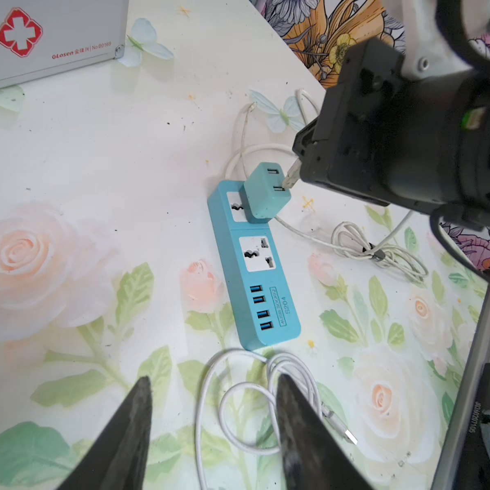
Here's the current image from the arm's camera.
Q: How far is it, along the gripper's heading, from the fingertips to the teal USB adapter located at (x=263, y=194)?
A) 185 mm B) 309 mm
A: A
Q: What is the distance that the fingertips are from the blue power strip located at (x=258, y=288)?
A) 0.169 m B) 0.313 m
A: A
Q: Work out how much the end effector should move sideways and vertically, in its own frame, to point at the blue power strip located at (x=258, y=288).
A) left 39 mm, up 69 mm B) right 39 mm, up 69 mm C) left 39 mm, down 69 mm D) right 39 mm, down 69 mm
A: D
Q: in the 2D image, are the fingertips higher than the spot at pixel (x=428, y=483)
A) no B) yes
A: B
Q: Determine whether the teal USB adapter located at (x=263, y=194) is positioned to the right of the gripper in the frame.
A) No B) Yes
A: B
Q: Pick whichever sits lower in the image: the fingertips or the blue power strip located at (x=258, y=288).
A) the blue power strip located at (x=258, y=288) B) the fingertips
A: B
